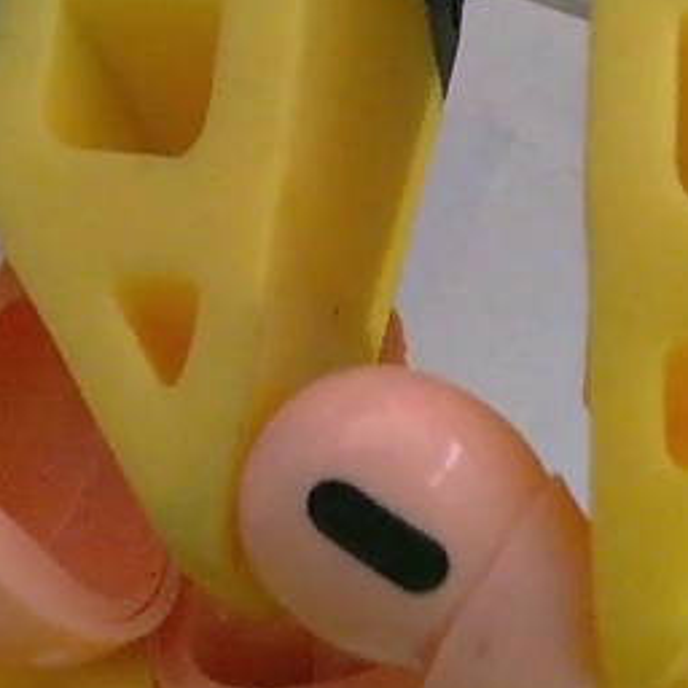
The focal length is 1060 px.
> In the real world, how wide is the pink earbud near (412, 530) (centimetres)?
1.4
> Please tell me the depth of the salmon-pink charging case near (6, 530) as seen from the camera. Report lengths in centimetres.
6.1
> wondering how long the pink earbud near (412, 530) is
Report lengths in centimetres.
2.1
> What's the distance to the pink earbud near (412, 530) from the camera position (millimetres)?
51
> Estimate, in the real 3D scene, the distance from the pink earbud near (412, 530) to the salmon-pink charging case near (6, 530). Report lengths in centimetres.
2.4
